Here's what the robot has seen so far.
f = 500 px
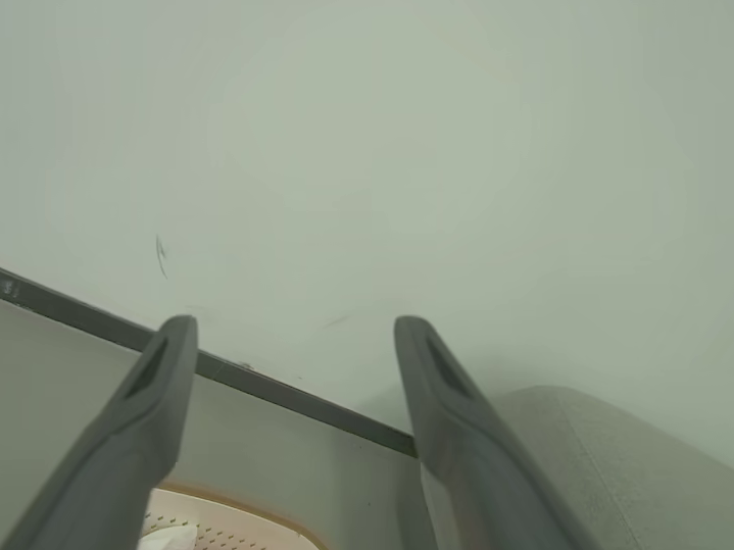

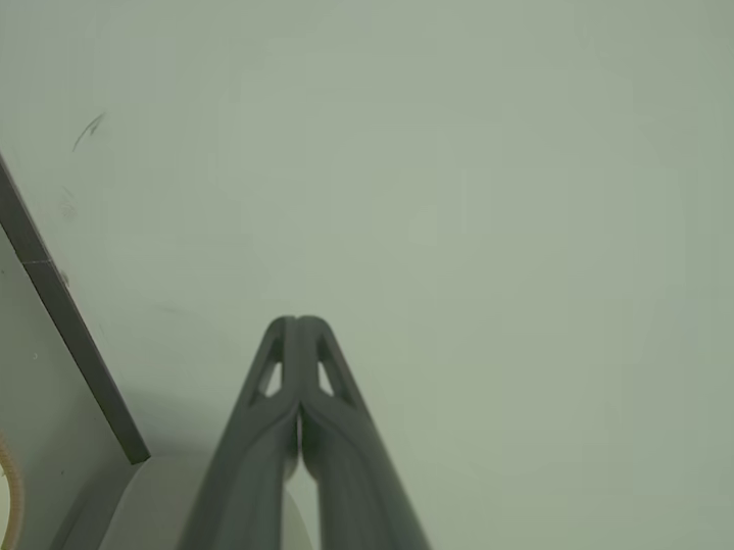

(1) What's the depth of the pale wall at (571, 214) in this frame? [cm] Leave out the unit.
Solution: 57.9
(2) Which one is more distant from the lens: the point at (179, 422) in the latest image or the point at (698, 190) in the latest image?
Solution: point at (179, 422) in the latest image
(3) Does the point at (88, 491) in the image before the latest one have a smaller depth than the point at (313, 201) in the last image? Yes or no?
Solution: Yes.
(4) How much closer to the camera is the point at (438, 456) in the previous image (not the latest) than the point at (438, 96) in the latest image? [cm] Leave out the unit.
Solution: 43.1
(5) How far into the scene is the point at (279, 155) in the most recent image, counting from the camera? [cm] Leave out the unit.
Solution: 54.7
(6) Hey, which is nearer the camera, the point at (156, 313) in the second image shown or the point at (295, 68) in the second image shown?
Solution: point at (295, 68) in the second image shown
